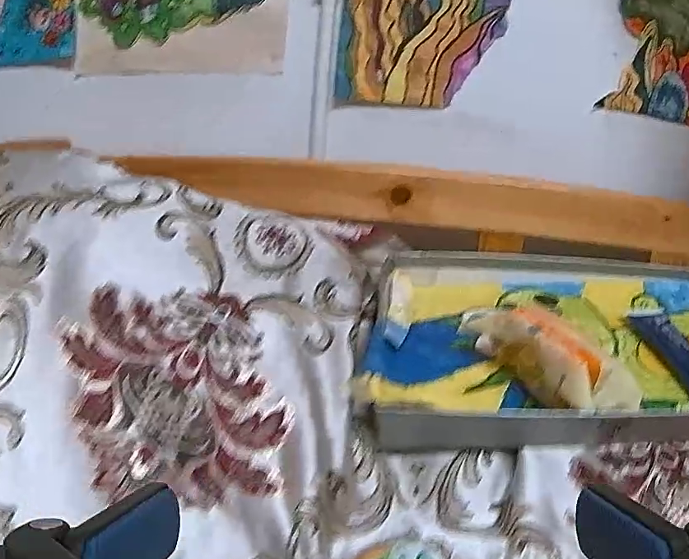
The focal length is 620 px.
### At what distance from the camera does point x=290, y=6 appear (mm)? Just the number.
618

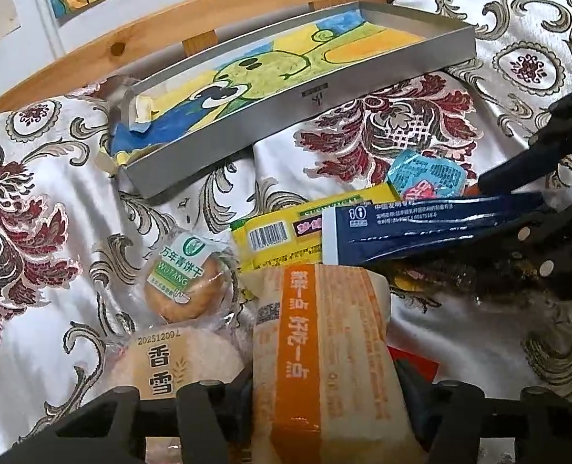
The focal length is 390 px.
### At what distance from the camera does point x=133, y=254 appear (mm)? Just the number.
284

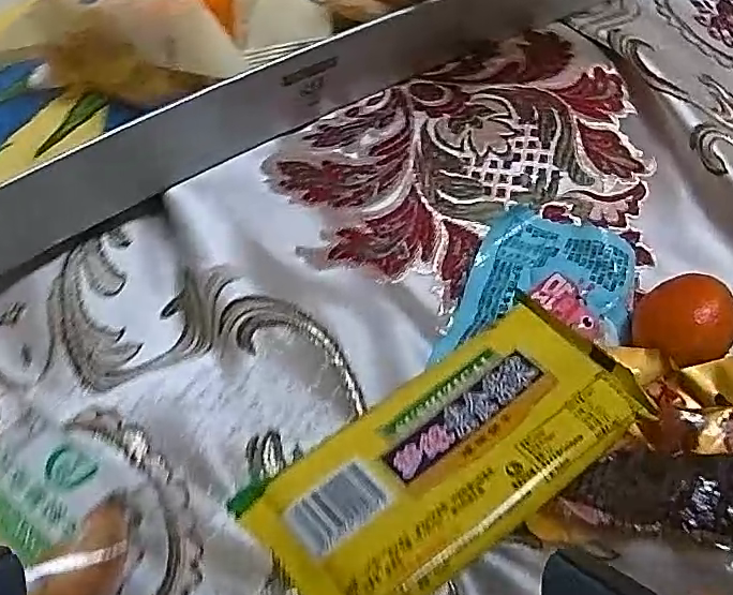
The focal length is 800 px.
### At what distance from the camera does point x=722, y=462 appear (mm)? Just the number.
201

